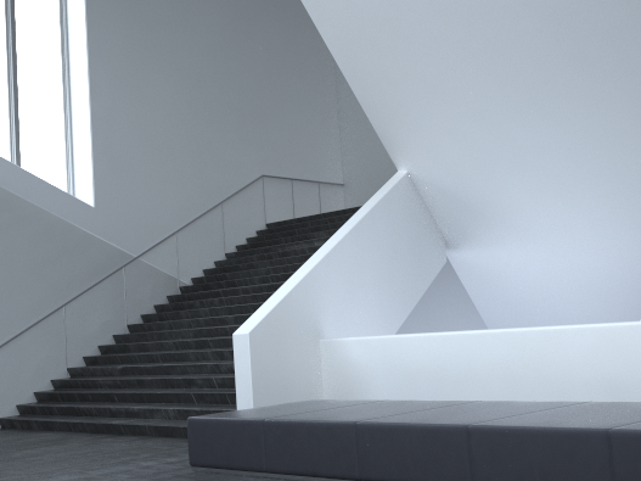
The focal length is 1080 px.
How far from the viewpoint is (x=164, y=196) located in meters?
21.8

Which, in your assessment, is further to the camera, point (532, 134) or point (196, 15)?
point (196, 15)

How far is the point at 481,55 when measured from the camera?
13.9 metres

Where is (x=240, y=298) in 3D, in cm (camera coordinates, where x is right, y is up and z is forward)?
(-139, -101, 1903)

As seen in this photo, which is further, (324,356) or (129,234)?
(129,234)

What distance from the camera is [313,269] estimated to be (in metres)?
14.5

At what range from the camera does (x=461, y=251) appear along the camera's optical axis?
19534 millimetres

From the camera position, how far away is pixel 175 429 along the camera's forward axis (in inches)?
548

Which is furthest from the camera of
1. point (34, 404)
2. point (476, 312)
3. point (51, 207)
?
point (476, 312)

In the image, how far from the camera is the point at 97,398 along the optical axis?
670 inches

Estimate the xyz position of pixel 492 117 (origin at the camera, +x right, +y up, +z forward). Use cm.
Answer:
(242, 173, 1504)

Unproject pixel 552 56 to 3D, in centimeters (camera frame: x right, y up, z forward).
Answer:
(285, 225, 1300)

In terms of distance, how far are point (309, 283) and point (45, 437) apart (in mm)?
4451

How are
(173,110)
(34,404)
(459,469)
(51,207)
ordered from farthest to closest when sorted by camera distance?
(173,110) > (51,207) > (34,404) > (459,469)

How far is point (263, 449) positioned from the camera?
29.9 ft

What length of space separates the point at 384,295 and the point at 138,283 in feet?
20.2

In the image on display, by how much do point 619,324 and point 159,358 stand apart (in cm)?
889

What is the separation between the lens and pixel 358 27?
1515 centimetres

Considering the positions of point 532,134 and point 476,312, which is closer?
point 532,134

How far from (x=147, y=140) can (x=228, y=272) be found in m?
3.06

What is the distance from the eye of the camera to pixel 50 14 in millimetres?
20511

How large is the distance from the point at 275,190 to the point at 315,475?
1657 cm

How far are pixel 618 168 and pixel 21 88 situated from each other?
36.3 ft
